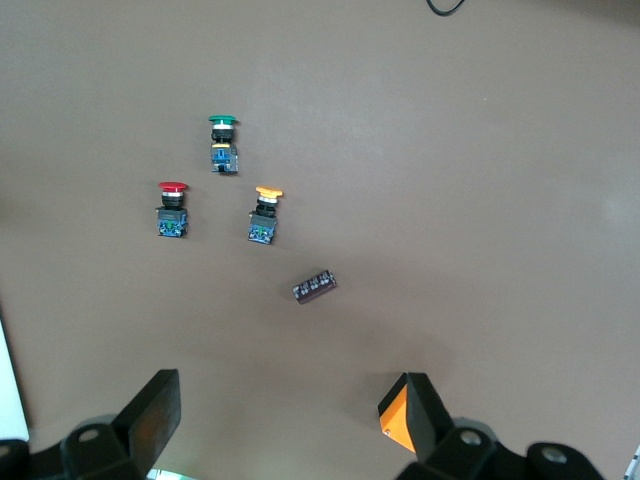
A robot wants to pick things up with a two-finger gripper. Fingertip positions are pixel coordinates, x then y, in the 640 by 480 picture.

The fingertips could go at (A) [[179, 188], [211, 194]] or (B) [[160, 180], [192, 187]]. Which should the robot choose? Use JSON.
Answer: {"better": "B", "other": "finger_hits_object"}

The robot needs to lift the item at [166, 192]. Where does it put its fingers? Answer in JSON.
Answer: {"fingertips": [[150, 211], [200, 217]]}

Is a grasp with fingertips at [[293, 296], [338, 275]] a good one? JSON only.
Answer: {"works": true}

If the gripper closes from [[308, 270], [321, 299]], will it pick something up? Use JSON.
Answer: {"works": true}

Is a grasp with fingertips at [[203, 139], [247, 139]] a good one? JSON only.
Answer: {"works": true}

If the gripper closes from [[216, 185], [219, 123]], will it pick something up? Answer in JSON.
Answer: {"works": false, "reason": "finger_hits_object"}

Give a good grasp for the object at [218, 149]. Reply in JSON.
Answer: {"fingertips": [[208, 145], [242, 145]]}

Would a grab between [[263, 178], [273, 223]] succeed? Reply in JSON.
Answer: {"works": false, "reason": "finger_hits_object"}

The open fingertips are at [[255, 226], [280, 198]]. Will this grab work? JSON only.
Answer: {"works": false, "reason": "too_narrow"}

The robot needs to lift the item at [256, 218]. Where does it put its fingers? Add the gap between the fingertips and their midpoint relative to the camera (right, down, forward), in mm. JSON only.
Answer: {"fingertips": [[246, 210], [284, 219]], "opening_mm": 58, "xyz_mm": [-85, -40, 574]}

